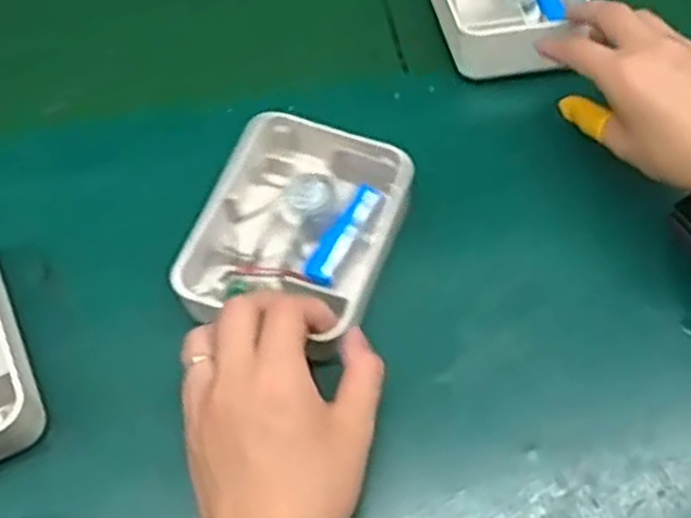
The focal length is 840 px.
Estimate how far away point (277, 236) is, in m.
0.469
